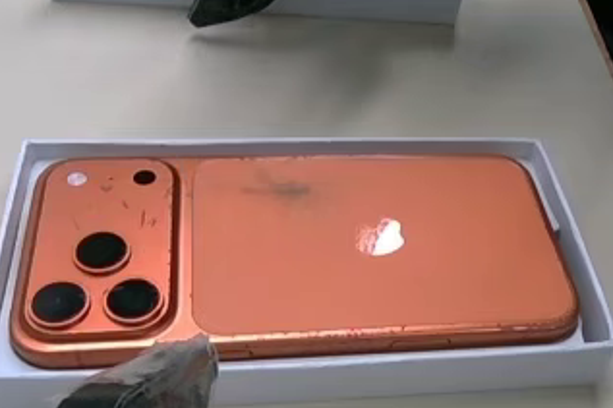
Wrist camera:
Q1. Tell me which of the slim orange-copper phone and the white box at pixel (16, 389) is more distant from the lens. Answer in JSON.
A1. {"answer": "slim orange-copper phone"}

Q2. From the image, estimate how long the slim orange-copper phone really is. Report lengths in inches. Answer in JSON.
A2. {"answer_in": 6.4}

